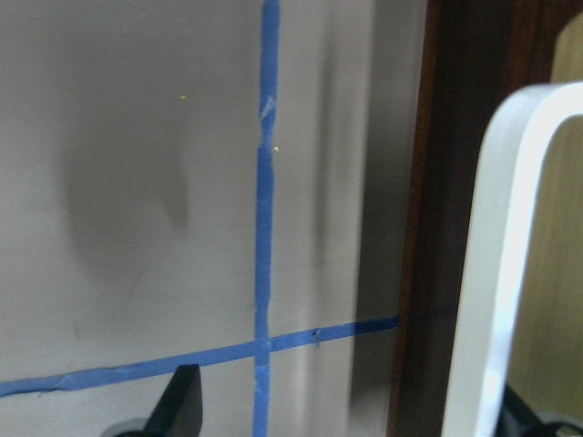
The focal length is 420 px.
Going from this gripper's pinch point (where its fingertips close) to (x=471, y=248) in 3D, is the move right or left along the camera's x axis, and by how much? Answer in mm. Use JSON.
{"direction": "right", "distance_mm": 50}

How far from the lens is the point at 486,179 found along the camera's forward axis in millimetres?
146

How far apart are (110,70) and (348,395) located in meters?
0.250

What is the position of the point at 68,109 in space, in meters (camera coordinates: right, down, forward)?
(-0.102, -0.050, 0.191)

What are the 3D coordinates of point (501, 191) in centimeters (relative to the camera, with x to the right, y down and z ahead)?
(6.9, -0.9, 14.0)

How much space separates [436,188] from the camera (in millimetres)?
257

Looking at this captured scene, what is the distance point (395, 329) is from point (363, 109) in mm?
155

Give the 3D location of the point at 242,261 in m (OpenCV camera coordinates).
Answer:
(-0.029, 0.024, 0.243)

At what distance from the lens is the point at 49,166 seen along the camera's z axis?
193 millimetres

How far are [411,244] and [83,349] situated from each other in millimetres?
204

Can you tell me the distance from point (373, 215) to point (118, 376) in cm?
17.5

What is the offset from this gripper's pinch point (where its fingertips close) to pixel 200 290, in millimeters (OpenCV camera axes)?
(-65, -18, 76)

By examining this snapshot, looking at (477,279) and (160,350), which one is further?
(160,350)

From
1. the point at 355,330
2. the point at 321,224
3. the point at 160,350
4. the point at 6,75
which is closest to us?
the point at 6,75

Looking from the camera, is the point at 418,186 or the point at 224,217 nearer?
the point at 224,217

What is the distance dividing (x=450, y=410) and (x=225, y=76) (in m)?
0.179

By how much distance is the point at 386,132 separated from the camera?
26.2 centimetres

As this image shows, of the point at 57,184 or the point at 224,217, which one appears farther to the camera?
the point at 224,217

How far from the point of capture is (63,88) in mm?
189

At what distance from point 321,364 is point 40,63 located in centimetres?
23.1

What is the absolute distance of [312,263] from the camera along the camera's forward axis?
0.859 ft

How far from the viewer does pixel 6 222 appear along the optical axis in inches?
7.55

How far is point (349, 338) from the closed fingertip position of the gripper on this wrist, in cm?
13.1

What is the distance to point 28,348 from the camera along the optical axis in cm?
20.7

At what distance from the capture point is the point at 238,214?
0.235 m

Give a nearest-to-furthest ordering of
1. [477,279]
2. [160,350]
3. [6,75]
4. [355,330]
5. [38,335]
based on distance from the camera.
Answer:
[477,279] < [6,75] < [38,335] < [160,350] < [355,330]

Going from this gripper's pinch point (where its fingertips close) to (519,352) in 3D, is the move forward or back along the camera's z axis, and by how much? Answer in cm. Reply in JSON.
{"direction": "forward", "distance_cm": 2.7}
